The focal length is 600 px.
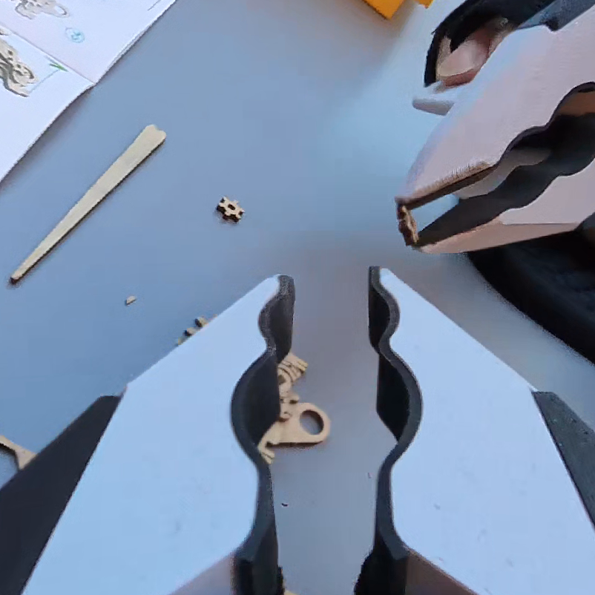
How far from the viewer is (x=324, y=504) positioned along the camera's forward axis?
0.682 ft

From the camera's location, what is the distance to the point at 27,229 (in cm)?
21.3

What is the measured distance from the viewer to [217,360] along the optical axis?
0.339 ft

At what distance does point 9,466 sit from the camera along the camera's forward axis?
167mm

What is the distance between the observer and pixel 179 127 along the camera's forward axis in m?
0.283

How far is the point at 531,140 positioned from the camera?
21.4 cm

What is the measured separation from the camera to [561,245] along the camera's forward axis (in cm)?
37.9

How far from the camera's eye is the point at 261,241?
26.7 cm
